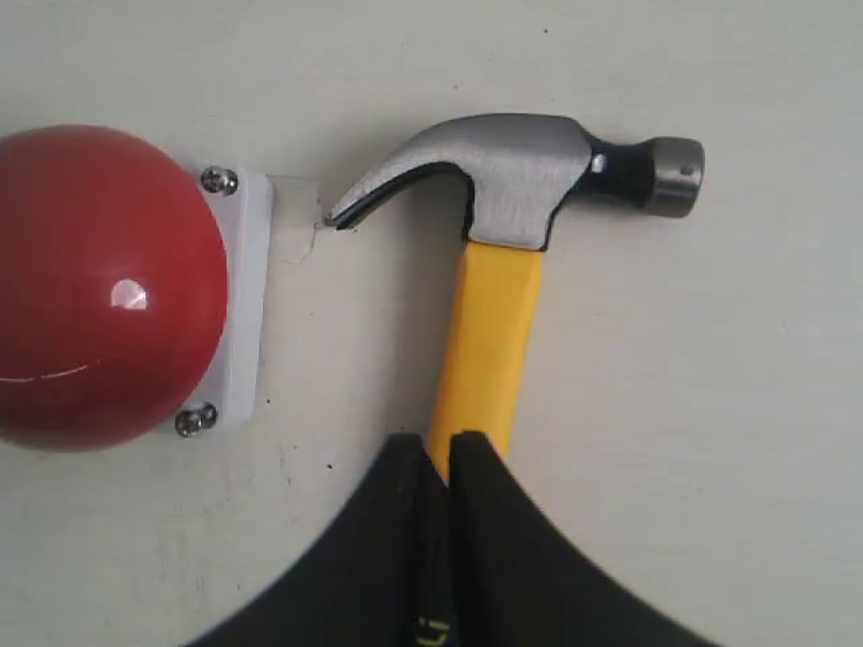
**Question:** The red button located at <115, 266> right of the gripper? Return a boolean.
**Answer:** false

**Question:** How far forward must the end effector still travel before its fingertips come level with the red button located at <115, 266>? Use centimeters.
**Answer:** 6.7 centimeters

